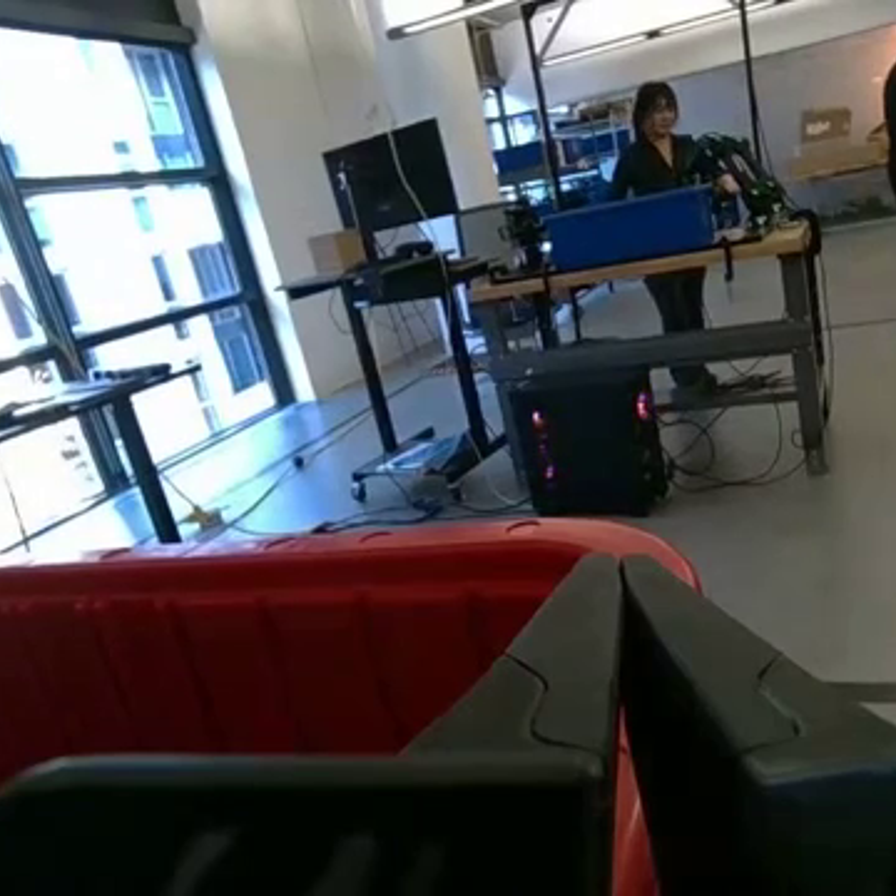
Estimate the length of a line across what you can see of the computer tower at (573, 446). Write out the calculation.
Actual span ≈ 52.2 cm
Endpoints: (518, 451), (657, 440)
Span in the image = √((657 − 518)² + (451 − 440)²) = 139 px
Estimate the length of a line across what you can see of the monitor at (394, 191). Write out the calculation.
Actual span ≈ 35.2 cm
Endpoints: (379, 136), (403, 225)
Span in the image = √((403 − 379)² + (225 − 136)²) = 92 px
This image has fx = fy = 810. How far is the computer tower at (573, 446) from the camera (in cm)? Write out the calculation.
Depth = focal length × actual span / span in the image = 810 × 52.2 / 139 = 304.2 cm
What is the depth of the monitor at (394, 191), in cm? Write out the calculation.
Depth = focal length × actual span / span in the image = 810 × 35.2 / 92 = 309.9 cm
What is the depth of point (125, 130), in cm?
429.4
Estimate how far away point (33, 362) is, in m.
3.814
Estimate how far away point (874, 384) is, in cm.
364.9
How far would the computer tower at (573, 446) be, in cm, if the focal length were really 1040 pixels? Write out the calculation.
Depth = focal length × actual span / span in the image = 1040 × 52.2 / 139 = 390.6 cm
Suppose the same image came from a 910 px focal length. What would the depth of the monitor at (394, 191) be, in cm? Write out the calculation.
Depth = focal length × actual span / span in the image = 910 × 35.2 / 92 = 348.2 cm
